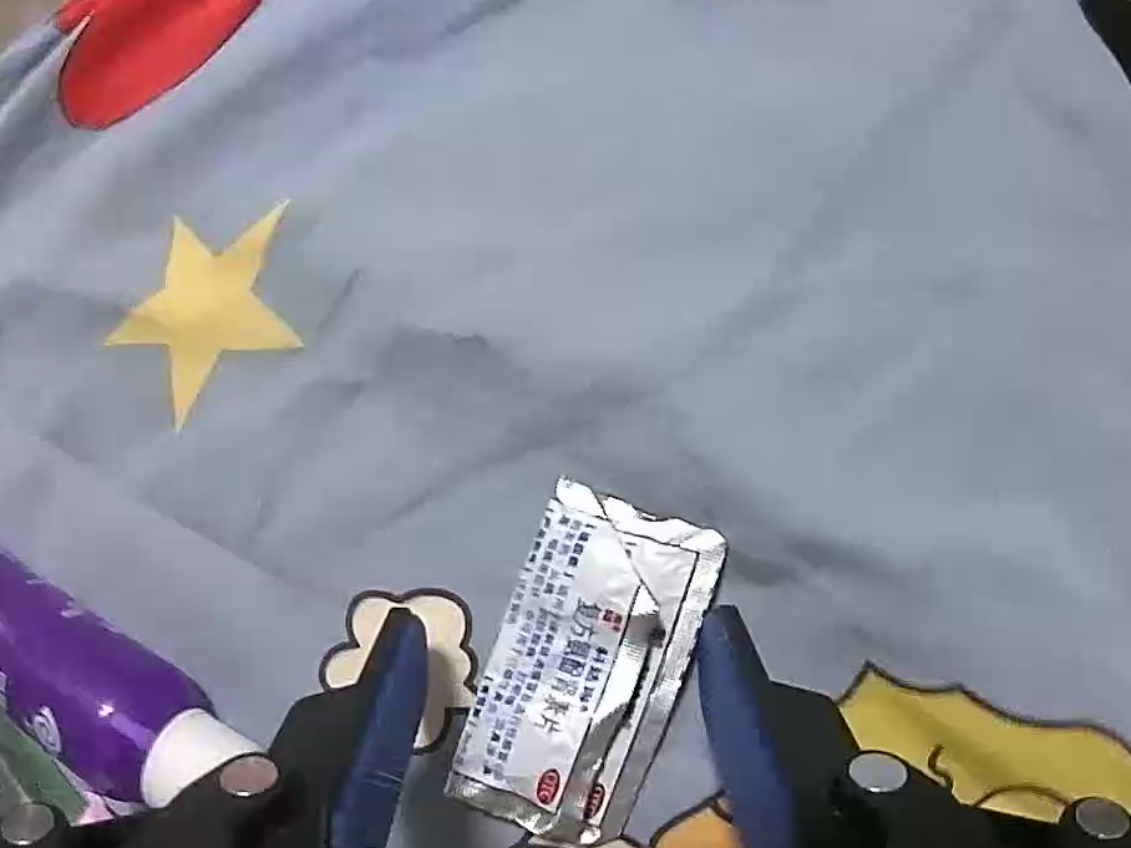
I need the width of the small foil scrap at (x=589, y=656). A rough figure will do.
=> 32 mm
